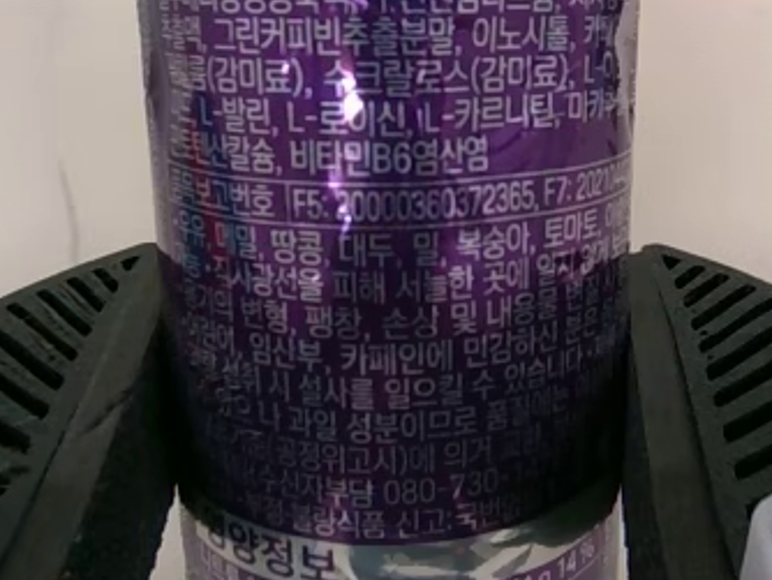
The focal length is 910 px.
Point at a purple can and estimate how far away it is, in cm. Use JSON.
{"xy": [396, 114], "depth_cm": 8.5}
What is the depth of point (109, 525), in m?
0.08
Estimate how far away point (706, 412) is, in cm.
8.9
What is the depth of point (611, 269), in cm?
10.2
